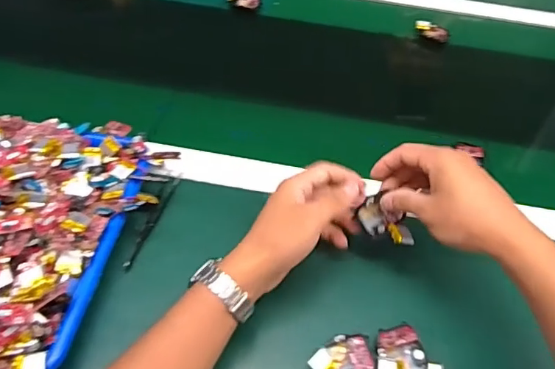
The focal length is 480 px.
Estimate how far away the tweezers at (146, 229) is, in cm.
49.7
